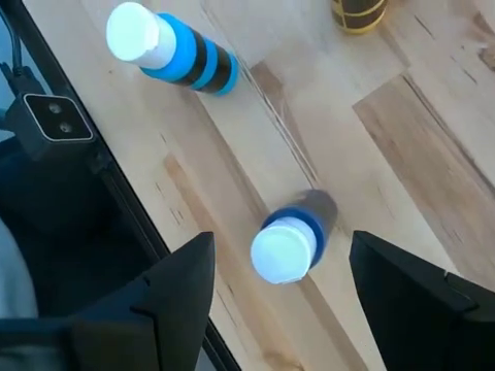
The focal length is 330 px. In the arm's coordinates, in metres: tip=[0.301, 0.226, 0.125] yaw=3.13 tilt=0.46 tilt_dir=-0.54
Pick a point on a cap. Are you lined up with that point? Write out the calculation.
Cap: at (285, 241)
Spot straight below the gripper: (344, 190)
Offset right in the image ≈ -0.011 m
Offset up in the image ≈ -0.010 m
Image right, in the arm's axes = (cos(yaw), sin(yaw)) = (cos(3.13), sin(3.13)) = (-1.000, 0.012)
Image up, in the arm's axes = (-sin(yaw), cos(yaw)) = (-0.012, -1.000)
Move = offset right × image right + offset up × image up = -0.011 × (-1.000, 0.012) + (-0.010) × (-0.012, -1.000) = (0.011, 0.010) m
Goal = tip + move = (0.301, 0.226) + (0.011, 0.010) = (0.312, 0.236) m
Distance to move = √(0.011² + 0.010²) = 0.015 m
Lined up (within 0.02 m)? 0.015 < 0.02, so yes
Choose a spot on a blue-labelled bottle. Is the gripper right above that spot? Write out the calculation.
Blue-labelled bottle: at (154, 41)
Spot straight below the gripper: (344, 190)
Offset right in the image ≈ -0.076 m
Offset up in the image ≈ 0.080 m
Image right, in the arm's axes = (cos(yaw), sin(yaw)) = (cos(3.13), sin(3.13)) = (-1.000, 0.012)
Image up, in the arm's axes = (-sin(yaw), cos(yaw)) = (-0.012, -1.000)
Move = offset right × image right + offset up × image up = -0.076 × (-1.000, 0.012) + 0.080 × (-0.012, -1.000) = (0.075, -0.081) m
Goal = tip + move = (0.301, 0.226) + (0.075, -0.081) = (0.376, 0.145) m
Distance to move = √(0.075² + (-0.081)²) = 0.110 m
Lined up (within 0.02 m)? 0.110 ≥ 0.02, so no
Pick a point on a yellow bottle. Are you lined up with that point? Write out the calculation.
Yellow bottle: at (358, 15)
Spot straight below the gripper: (344, 190)
Offset right in the image ≈ 0.009 m
Offset up in the image ≈ 0.103 m
Image right, in the arm's axes = (cos(yaw), sin(yaw)) = (cos(3.13), sin(3.13)) = (-1.000, 0.012)
Image up, in the arm's axes = (-sin(yaw), cos(yaw)) = (-0.012, -1.000)
Move = offset right × image right + offset up × image up = 0.009 × (-1.000, 0.012) + 0.103 × (-0.012, -1.000) = (-0.010, -0.103) m
Goal = tip + move = (0.301, 0.226) + (-0.010, -0.103) = (0.291, 0.123) m
Distance to move = √((-0.010)² + (-0.103)²) = 0.103 m
Lined up (within 0.02 m)? 0.103 ≥ 0.02, so no
